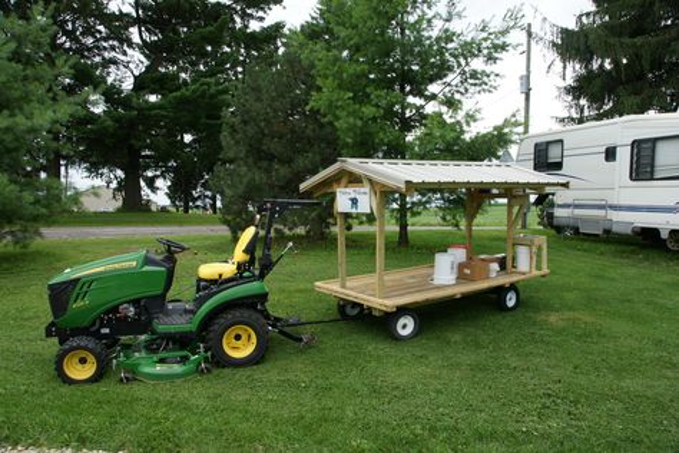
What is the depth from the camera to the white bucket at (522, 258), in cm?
727.3
